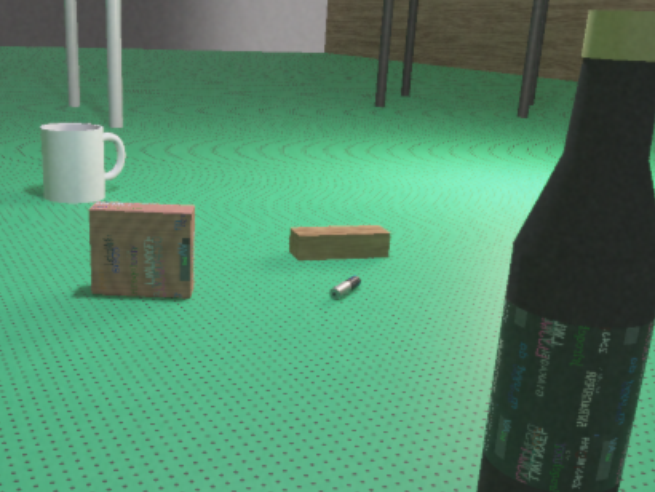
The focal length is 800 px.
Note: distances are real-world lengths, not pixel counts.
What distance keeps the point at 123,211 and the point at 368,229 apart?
0.901 feet

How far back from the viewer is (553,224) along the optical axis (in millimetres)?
325

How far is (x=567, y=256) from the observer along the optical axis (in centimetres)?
31.9

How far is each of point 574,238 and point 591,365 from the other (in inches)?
2.01

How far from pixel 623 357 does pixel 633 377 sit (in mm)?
13

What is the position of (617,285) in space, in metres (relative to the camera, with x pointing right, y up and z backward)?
(0.110, -0.015, -0.316)

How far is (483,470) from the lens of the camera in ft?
1.208

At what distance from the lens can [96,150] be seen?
97.0cm

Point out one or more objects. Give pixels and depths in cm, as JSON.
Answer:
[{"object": "box", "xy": [142, 249], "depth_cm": 64.7}, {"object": "bottle", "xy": [579, 313], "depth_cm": 32.0}, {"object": "block", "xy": [339, 242], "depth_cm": 79.5}, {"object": "mug", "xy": [77, 162], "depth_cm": 95.4}]

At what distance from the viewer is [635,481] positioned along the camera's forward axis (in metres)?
0.431

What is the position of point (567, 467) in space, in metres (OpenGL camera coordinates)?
(0.099, -0.092, -0.337)

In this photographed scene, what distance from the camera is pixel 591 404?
329mm

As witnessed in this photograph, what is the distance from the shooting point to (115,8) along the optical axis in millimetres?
1560

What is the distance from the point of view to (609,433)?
335 mm
